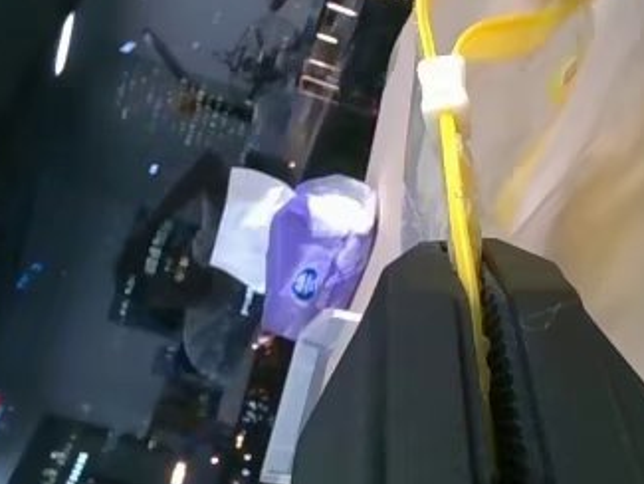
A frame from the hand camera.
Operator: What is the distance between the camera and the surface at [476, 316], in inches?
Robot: The surface at [476, 316] sits 3.2 in from the camera.
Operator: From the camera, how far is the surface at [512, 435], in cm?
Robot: Along the camera's viewing axis, the surface at [512, 435] is 6.7 cm out.
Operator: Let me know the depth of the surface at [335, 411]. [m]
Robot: The distance from the camera to the surface at [335, 411] is 0.068 m.
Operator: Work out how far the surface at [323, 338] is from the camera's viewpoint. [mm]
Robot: The camera is separated from the surface at [323, 338] by 521 mm.
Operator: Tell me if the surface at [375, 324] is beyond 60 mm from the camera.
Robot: Yes.
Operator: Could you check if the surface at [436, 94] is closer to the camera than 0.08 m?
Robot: No.
